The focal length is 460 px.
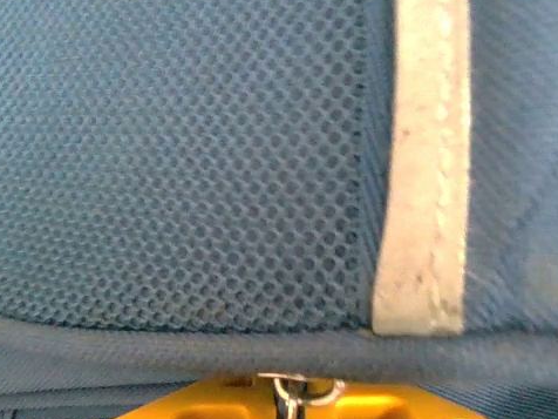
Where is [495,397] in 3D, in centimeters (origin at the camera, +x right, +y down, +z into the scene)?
(4.9, 4.2, 10.2)

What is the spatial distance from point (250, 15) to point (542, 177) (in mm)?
57

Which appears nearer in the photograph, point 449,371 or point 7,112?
point 449,371

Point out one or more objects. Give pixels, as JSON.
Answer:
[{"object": "small metal pull ring", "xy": [290, 387]}]

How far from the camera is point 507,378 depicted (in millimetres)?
66

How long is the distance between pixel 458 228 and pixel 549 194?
0.59 inches

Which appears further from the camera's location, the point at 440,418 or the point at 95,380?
the point at 95,380

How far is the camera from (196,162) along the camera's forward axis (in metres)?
0.081

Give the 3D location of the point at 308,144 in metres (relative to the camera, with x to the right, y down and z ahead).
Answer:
(0.005, -0.011, 0.076)

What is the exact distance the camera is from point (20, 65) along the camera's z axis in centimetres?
9.5

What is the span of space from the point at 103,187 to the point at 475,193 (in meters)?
0.064

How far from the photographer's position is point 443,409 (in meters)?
0.067

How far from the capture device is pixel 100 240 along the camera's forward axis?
0.274ft

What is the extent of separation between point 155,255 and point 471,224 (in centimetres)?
5.2

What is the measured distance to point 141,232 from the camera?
0.081 m

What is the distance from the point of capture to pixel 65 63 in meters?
0.092

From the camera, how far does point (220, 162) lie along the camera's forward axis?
80 mm
